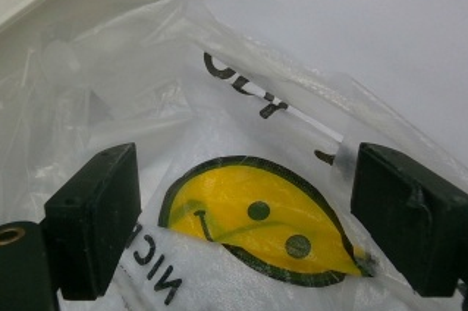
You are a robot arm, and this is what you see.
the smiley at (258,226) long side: 10.1 centimeters
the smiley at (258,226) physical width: 5.2 centimeters
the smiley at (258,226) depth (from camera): 16.6 centimeters
